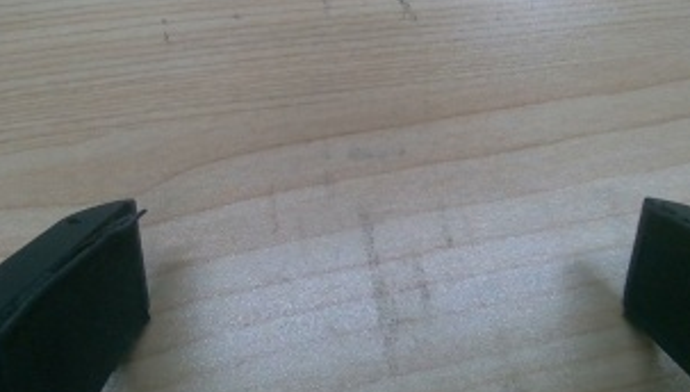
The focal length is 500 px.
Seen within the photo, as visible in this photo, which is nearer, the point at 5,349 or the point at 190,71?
the point at 5,349

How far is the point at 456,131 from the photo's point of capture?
0.120m

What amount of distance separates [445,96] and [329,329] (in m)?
0.064

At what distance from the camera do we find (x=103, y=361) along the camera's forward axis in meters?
0.073

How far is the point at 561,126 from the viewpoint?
0.398ft

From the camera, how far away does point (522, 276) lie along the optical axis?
0.107 m

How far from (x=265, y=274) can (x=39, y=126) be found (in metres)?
0.069

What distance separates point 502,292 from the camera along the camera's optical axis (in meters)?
0.105

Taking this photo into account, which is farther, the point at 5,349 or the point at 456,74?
the point at 456,74

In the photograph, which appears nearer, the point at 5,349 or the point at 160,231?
the point at 5,349

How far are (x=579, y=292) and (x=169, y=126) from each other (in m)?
0.101

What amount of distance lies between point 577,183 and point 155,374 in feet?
0.330

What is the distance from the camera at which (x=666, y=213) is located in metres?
0.080

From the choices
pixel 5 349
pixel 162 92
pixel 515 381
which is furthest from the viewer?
pixel 162 92

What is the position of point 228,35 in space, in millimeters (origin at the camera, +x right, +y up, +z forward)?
(-31, 43, 131)

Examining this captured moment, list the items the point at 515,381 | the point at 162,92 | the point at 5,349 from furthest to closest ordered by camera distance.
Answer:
1. the point at 162,92
2. the point at 515,381
3. the point at 5,349

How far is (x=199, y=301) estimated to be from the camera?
103 mm

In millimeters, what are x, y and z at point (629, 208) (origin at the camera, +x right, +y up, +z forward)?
(65, -3, 114)

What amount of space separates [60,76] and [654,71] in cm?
15.3

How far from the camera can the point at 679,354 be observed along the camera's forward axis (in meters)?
0.080

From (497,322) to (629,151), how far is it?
0.179 feet

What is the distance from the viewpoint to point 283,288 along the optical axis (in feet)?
0.343

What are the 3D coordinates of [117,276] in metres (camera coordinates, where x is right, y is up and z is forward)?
(-0.035, -0.013, 0.076)
